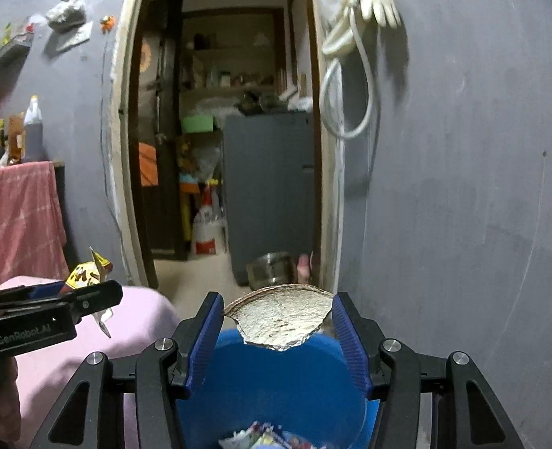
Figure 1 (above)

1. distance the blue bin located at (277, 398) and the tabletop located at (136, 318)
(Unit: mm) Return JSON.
{"answer_mm": 282}
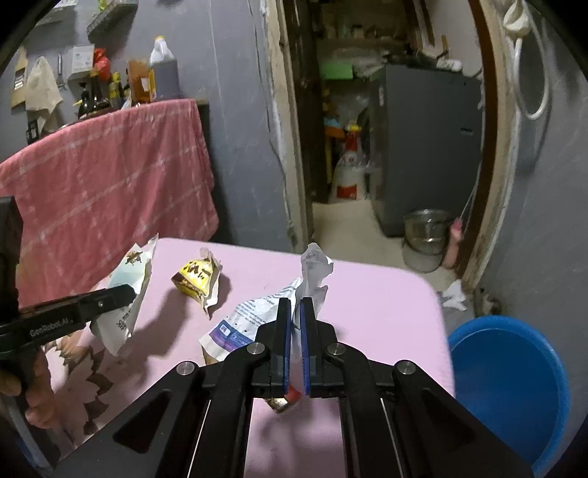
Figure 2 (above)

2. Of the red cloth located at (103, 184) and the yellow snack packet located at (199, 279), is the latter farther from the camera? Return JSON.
{"answer": false}
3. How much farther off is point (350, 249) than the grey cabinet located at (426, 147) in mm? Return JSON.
{"answer_mm": 284}
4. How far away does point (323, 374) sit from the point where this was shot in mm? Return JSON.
{"answer_mm": 67}
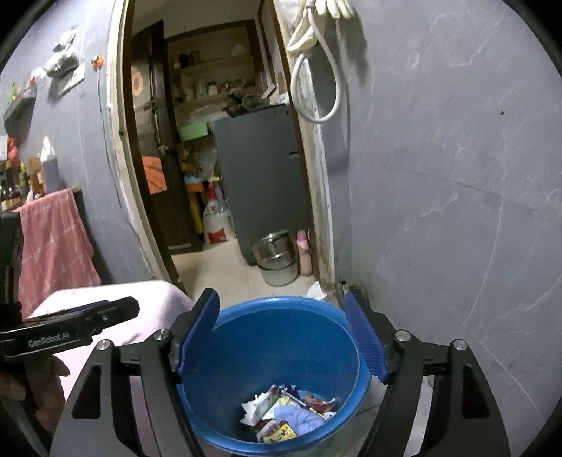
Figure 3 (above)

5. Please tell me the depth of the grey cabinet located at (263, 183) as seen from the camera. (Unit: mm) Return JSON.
{"answer_mm": 1117}
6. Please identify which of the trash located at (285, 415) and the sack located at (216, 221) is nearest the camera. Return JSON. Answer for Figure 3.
{"answer": "trash"}
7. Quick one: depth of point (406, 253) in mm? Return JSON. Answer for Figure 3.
{"answer_mm": 531}
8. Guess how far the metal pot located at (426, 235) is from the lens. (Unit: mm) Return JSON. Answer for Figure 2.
{"answer_mm": 798}
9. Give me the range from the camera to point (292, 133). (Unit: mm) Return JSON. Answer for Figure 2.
{"answer_mm": 593}
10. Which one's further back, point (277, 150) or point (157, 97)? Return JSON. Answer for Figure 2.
{"answer": "point (277, 150)"}
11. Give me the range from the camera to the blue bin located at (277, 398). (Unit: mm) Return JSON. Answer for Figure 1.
{"answer_mm": 361}
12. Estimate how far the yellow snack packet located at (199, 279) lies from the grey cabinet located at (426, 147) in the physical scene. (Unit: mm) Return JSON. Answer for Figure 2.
{"answer_mm": 1009}
